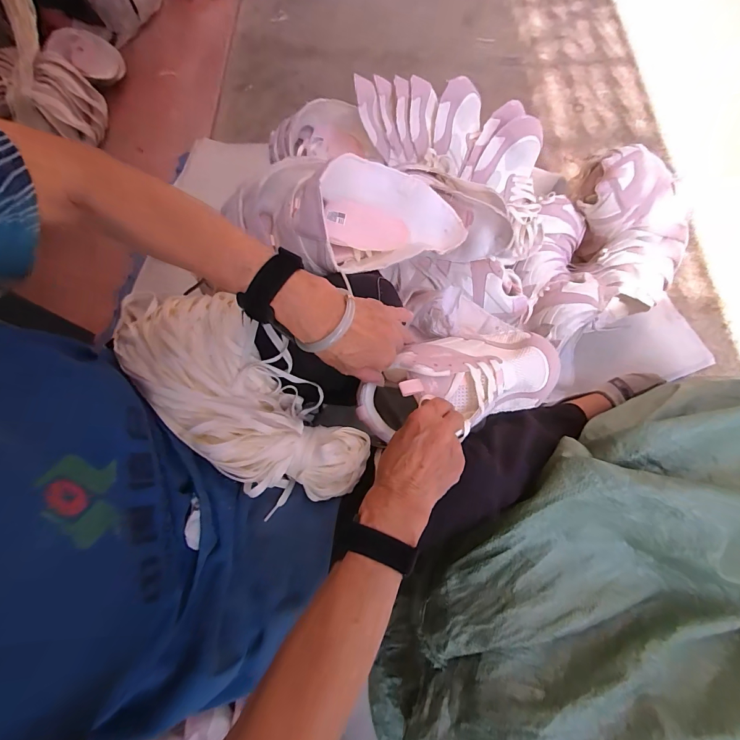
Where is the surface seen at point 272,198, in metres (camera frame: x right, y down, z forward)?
(-0.134, -0.236, 0.498)

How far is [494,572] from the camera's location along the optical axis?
486 mm

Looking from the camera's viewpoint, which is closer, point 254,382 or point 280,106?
point 254,382

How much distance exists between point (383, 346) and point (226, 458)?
0.183 m

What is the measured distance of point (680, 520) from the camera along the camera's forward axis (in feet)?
1.361

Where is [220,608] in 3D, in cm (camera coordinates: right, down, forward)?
(-13.7, 21.8, 33.1)

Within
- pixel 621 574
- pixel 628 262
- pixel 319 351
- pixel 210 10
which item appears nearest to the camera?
pixel 319 351

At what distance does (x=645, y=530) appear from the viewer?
1.439ft

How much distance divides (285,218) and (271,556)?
0.374 m

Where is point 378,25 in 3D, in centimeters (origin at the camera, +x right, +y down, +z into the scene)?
(3.2, -124.5, 130.9)

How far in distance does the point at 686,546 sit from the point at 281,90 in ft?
5.017

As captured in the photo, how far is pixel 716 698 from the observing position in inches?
15.17

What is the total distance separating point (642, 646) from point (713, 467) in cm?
23.3

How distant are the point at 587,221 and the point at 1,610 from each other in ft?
3.166

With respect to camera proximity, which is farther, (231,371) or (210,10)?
(210,10)

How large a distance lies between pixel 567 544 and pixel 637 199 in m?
0.641

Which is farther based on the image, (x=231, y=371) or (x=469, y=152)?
(x=469, y=152)

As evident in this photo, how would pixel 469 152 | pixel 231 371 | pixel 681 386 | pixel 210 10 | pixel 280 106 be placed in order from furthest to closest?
pixel 210 10 > pixel 280 106 > pixel 469 152 > pixel 681 386 > pixel 231 371

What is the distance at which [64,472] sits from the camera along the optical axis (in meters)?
0.245

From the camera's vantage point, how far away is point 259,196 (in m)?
0.497

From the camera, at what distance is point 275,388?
1.326 ft

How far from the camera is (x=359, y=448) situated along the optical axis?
39.4 cm

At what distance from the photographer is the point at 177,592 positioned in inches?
11.96
